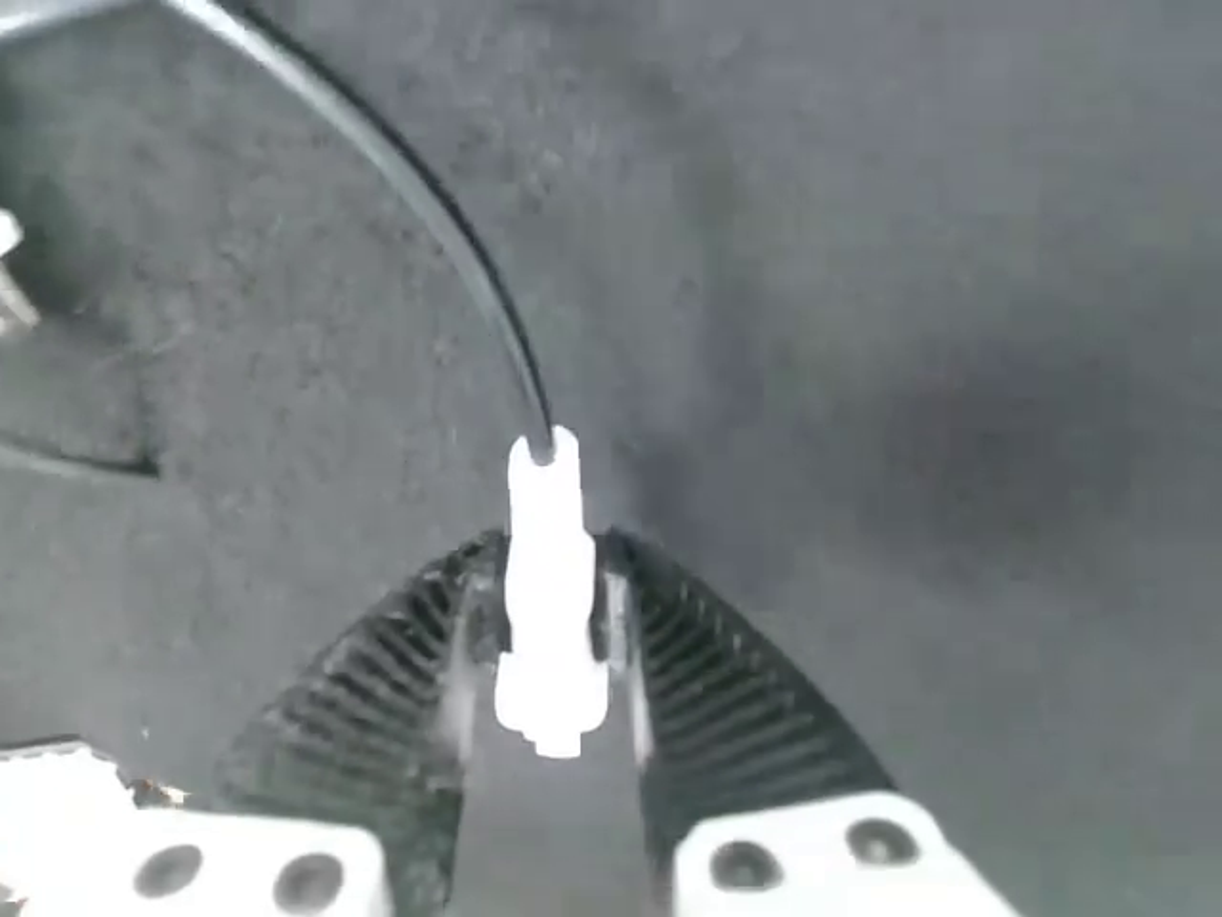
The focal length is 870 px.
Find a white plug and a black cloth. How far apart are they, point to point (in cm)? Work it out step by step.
White plug: at (550, 575), depth: about 11.8 cm
Black cloth: at (917, 287), depth: about 10.5 cm
Offset in the image plane: about 5.8 cm
Depth offset = 11.8 - 10.5 = 1.3 cm
Distance = sqrt(offset in the image plane^2 + depth offset^2) = sqrt(5.8^2 + 1.3^2) = 5.9 cm
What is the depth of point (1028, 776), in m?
0.162
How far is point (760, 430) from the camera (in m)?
0.123
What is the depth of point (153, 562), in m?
0.171
